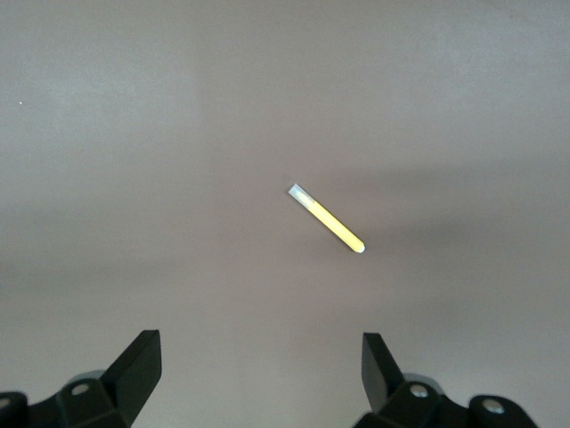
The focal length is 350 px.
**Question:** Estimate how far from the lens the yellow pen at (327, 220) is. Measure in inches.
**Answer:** Roughly 18.2 in from the viewpoint.

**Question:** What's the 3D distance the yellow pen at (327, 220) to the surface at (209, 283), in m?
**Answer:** I'd say 0.188 m.

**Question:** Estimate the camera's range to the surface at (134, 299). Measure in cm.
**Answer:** Approximately 48.9 cm.

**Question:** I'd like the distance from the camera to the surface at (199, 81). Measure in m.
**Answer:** It's about 0.415 m away.

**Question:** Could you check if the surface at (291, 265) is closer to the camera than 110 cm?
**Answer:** yes

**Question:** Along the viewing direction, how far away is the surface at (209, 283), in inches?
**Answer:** I'd estimate 19.2 in.

